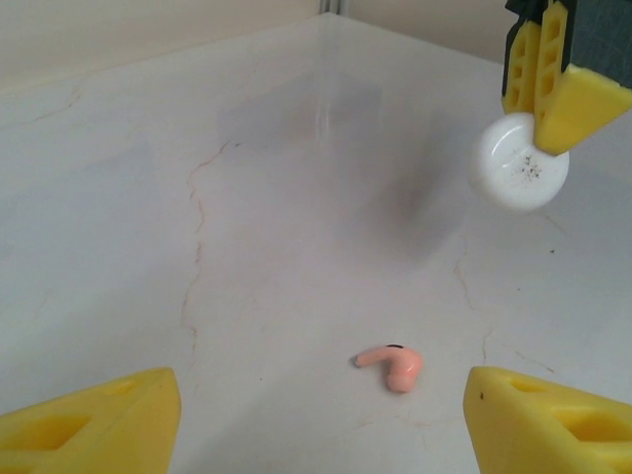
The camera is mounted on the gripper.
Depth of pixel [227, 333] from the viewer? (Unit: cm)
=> 21.5
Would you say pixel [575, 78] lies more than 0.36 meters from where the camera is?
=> Nope
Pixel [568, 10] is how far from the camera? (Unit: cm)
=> 16.9
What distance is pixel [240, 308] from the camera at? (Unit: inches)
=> 8.9
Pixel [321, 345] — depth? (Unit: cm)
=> 21.3
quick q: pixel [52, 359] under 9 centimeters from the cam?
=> Nope
